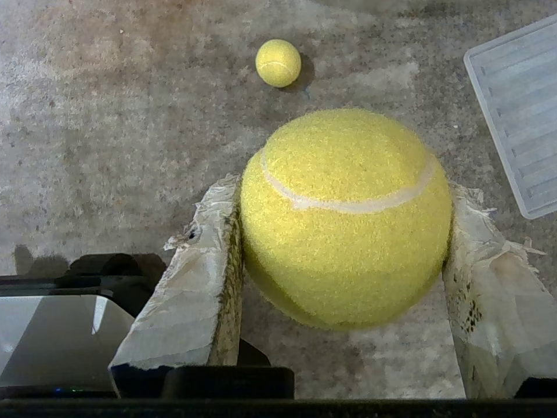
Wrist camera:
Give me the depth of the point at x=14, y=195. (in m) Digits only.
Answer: 0.669
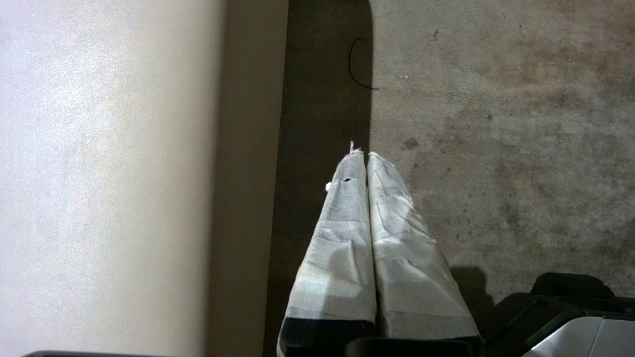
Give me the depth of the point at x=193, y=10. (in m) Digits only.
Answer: 0.199
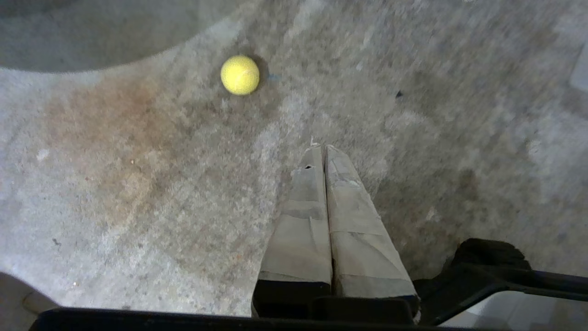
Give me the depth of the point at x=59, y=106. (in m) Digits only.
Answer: 0.563
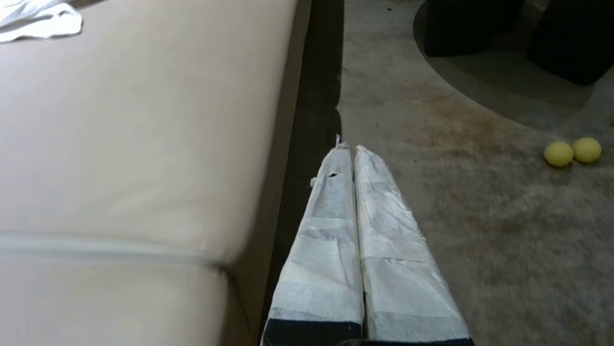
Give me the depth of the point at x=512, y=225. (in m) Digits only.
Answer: 0.899
